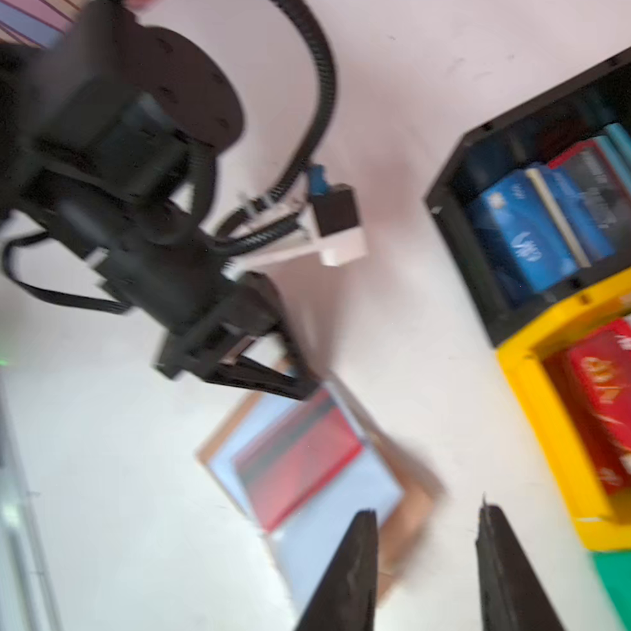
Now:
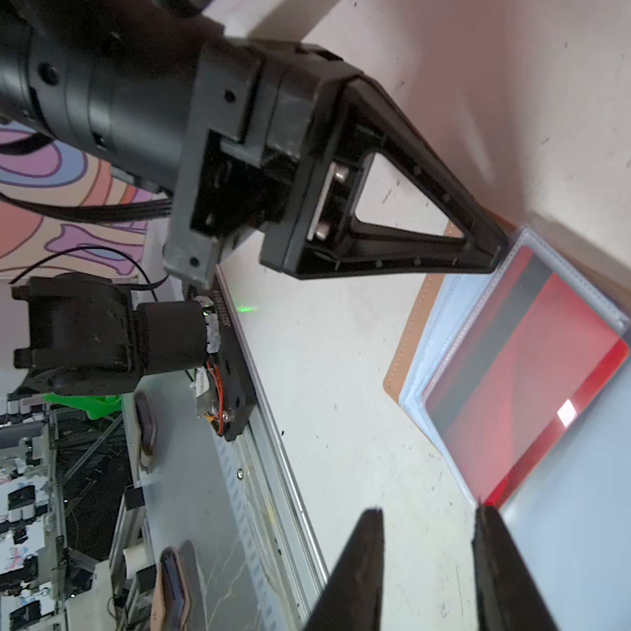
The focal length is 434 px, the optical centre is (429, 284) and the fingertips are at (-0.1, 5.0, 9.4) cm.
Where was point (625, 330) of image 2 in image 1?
[362, 439]
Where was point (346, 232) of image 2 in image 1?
[231, 361]
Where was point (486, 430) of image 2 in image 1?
[276, 484]
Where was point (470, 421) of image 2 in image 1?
[267, 479]
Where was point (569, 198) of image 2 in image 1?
[349, 371]
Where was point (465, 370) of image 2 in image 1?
[271, 450]
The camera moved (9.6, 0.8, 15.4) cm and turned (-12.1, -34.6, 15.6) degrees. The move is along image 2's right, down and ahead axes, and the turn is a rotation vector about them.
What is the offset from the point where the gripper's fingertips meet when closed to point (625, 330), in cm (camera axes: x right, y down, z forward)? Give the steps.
Match in image 1: (362, 439)
Lens distortion: small, but non-square pixels can throw off triangulation
Estimated depth ~ 13.0 cm
Right of the camera = (x - centre x) * depth / focal length = (625 - 429) * 13.0 / 434 = 5.9 cm
Down from the camera = (y - centre y) * depth / focal length = (330 - 284) * 13.0 / 434 = 1.4 cm
Offset = (right, down, depth) - fingertips = (5.9, 1.4, 13.0) - (-0.1, 5.0, 9.4) = (6.0, -3.6, 3.6) cm
Between the fingers? no
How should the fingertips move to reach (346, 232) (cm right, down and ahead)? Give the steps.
Match in image 1: (231, 361)
Lens distortion: small
Without the rotation = (231, 361) rotated by (12.1, 34.6, -15.6) degrees = (518, 276)
Shift in x = 518 - 346 = 172 px
Pixels from centre = 518 - 429 = 89 px
Depth = (focal length * move right - pixels from centre * move ahead) / shift = (434 * 9.6 - 89 * 15.4) / 172 = (4166.4 - 1370.6) / 172 = 2795.8 / 172 = 16.3 cm
Right of the camera ~ -3.1 cm
Down from the camera ~ -1.8 cm
Offset = (right, down, depth) - fingertips = (-3.1, -1.8, 16.3) - (-0.1, 5.0, 9.4) = (-3.0, -6.8, 6.9) cm
Between the fingers? no
